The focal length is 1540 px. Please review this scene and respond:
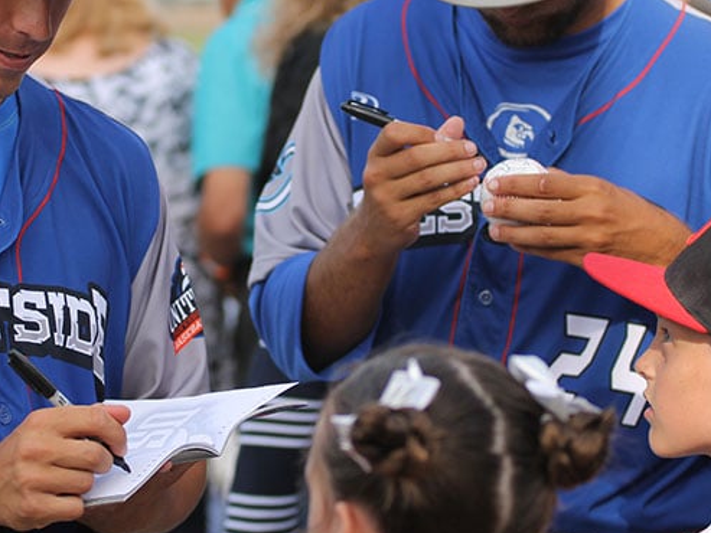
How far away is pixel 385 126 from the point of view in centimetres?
277

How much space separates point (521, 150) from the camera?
289 cm

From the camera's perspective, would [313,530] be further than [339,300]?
No

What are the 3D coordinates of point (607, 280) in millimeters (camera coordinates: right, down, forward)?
(431, 23, 2665)

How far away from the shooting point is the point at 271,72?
189 inches

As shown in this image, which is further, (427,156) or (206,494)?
(206,494)

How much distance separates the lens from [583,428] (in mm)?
2162

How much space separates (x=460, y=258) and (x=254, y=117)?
7.15 ft

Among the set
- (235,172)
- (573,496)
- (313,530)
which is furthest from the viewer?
(235,172)

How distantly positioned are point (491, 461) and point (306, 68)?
92.9 inches

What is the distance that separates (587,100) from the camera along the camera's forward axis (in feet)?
9.50

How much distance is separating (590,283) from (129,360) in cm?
86

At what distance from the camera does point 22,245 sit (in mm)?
2477

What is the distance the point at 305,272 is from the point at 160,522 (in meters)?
0.61

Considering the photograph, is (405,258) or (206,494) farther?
(206,494)

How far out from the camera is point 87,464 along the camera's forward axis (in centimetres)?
226

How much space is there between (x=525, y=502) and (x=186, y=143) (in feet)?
10.6

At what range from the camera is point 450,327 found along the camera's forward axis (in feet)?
9.67

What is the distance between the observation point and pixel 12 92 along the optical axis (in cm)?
249

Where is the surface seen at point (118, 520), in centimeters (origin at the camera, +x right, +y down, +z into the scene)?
(-39, 43, 256)

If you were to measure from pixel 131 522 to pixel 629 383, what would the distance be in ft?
3.05

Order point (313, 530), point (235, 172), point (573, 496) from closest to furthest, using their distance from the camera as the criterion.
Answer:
point (313, 530) < point (573, 496) < point (235, 172)

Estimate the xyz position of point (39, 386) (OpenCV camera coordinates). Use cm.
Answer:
(-47, 18, 228)
